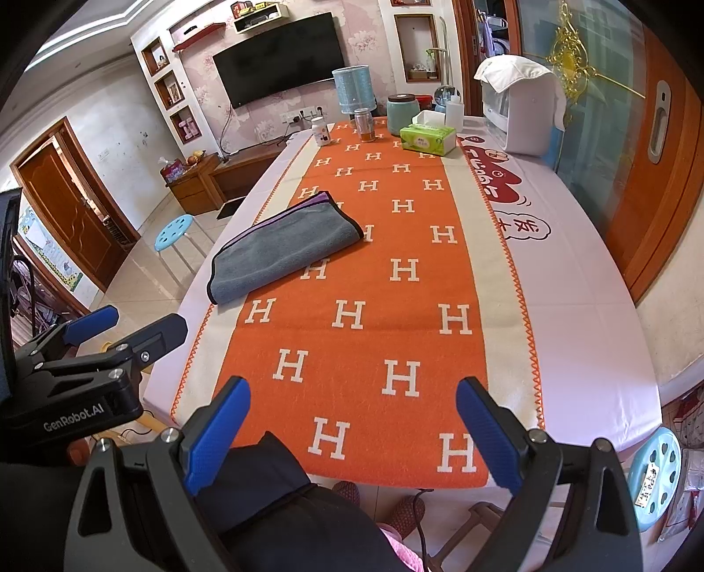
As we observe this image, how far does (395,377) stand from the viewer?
0.315 m

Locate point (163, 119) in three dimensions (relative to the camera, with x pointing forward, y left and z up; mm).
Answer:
(2438, 2715, 2613)

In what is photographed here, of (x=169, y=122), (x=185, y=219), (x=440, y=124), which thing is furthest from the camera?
(x=169, y=122)

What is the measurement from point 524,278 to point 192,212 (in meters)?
2.928

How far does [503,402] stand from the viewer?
0.869ft

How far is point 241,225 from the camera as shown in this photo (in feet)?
1.957

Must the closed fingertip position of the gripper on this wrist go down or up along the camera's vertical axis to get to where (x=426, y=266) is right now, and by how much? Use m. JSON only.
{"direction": "up", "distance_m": 0.092}

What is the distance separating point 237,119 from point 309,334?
8.610 feet

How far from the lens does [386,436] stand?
0.275 m

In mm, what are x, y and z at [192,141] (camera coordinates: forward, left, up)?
(2040, 1654, 1662)

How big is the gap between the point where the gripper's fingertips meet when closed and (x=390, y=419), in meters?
0.189

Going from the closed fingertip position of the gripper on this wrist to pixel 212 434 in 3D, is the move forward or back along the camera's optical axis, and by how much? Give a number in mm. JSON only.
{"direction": "back", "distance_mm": 51}

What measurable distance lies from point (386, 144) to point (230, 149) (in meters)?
2.346

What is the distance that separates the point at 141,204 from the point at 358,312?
150.65 inches

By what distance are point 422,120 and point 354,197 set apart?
1.107ft

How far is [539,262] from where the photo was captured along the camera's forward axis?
36.7 centimetres

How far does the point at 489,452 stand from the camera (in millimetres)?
77

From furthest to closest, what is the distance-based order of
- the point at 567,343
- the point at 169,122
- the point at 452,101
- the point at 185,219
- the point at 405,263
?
the point at 169,122 > the point at 185,219 > the point at 452,101 > the point at 405,263 > the point at 567,343

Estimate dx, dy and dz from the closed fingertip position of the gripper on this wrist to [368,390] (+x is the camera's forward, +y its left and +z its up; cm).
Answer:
(18.3, -1.7, -6.8)

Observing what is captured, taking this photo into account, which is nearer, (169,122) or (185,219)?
(185,219)

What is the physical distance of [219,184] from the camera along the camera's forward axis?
221.4cm

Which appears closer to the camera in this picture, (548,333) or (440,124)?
(548,333)

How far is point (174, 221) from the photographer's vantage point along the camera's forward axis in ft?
4.591

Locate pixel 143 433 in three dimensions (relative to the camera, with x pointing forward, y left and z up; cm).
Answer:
(112.4, 128.2, -79.7)

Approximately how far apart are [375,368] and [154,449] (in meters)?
0.284

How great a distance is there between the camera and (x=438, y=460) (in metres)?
0.246

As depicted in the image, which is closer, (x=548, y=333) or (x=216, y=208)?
(x=548, y=333)
